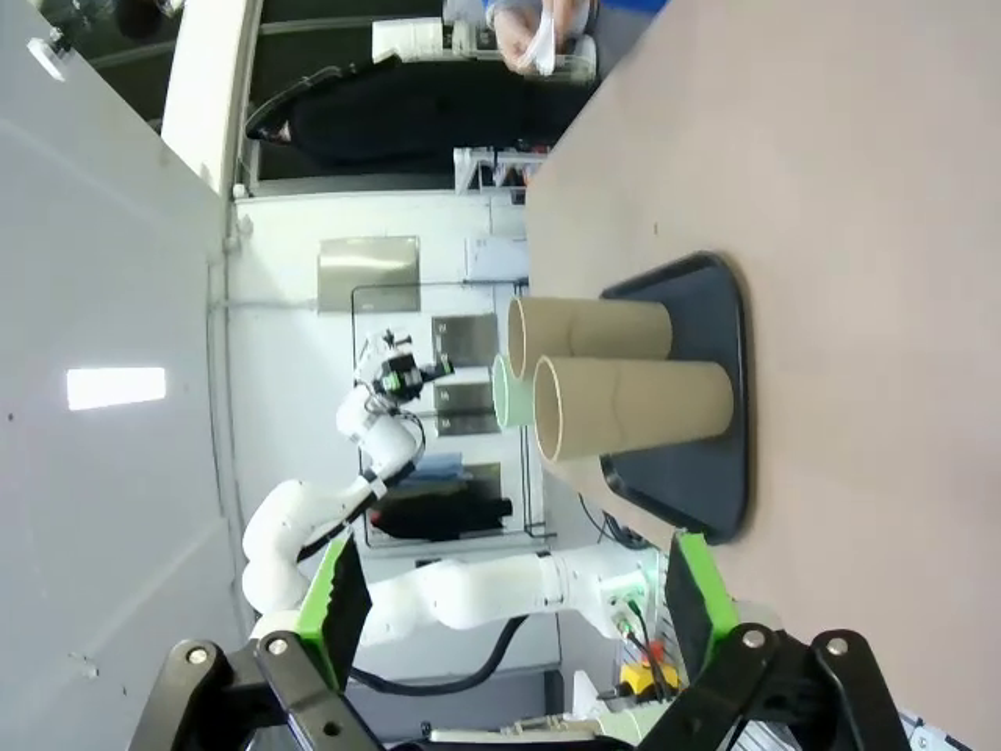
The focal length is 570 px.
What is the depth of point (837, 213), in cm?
31.5
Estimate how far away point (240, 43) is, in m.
3.594
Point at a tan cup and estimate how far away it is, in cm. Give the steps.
Pixel: (596, 406)
Edges: (633, 360), (633, 449)
Span in the image = 449 - 360 = 89 px
Physical span ≈ 7.1 cm
Depth = focal length · physical span / span in the image = 570 · 7.1 / 89 = 45.5 cm
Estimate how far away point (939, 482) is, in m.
0.247
